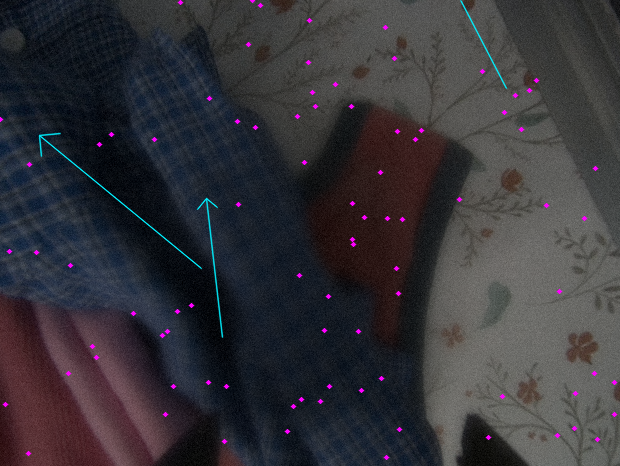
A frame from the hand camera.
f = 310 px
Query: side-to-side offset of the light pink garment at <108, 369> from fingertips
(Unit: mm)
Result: 83 left
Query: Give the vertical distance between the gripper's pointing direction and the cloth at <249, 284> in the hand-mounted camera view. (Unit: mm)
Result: 39 up
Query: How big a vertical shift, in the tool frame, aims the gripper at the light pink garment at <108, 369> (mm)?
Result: 3 up
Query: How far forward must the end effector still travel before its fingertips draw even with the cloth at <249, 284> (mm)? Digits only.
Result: 18
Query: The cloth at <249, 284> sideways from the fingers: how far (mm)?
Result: 27 left
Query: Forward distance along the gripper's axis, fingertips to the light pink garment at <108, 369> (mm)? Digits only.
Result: 22
